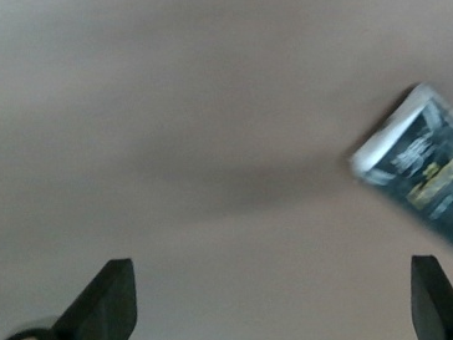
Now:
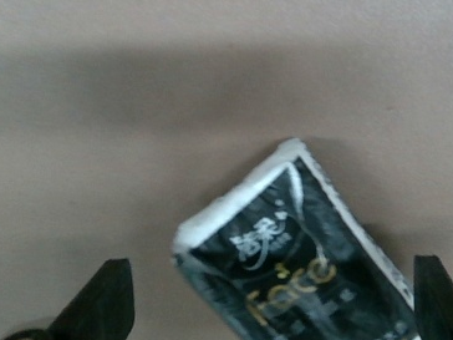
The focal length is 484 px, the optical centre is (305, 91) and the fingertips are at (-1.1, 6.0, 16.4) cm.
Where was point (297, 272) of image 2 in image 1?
[444, 167]
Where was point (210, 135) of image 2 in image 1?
[361, 94]
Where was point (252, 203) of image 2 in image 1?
[407, 131]
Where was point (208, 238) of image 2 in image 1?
[382, 157]
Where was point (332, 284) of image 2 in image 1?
out of view
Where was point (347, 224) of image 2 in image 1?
out of view
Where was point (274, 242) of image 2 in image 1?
[426, 151]
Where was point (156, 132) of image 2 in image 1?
[319, 102]
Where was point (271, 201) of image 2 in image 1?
[420, 127]
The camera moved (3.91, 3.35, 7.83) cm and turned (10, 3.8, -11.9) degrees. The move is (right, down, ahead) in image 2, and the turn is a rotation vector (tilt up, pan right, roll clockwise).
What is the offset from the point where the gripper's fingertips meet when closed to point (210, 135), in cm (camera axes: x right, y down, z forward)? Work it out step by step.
Match in image 1: (361, 94)
Lens distortion: small
With the camera's turn undone = (361, 94) rotated by (-10, -3.8, 11.9) degrees = (319, 187)
Disparity in x = 319 - 210 = 109 px
Pixels from centre = 319 - 305 = 14 px
Depth = (focal length * move right - pixels from centre * move ahead) / disparity = (484 * 3.91 - 14 * 7.83) / 109 = (1892.44 - 109.62) / 109 = 1782.82 / 109 = 16.4 cm
Right of the camera = (x - centre x) * depth / focal length = (210 - 305) * 16.4 / 484 = -3.2 cm
Down from the camera = (y - centre y) * depth / focal length = (135 - 91) * 16.4 / 484 = 1.5 cm
Offset = (right, down, depth) - fingertips = (-3.2, 1.5, 16.4) - (-1.1, 6.0, 16.4) = (-2.1, -4.5, 0.0) cm
If I closed now, would that point be between the fingertips? no
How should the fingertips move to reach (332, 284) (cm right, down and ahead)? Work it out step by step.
Match in image 1: out of view, so can't triangulate
Depth ≈ 16.3 cm
Right of the camera = (x - centre x) * depth / focal length = (332 - 305) * 16.3 / 484 = 0.9 cm
Down from the camera = (y - centre y) * depth / focal length = (284 - 91) * 16.3 / 484 = 6.5 cm
Offset = (right, down, depth) - fingertips = (0.9, 6.5, 16.3) - (-1.1, 6.0, 16.4) = (2.0, 0.5, -0.1) cm
If I closed now, would that point be between the fingertips? yes
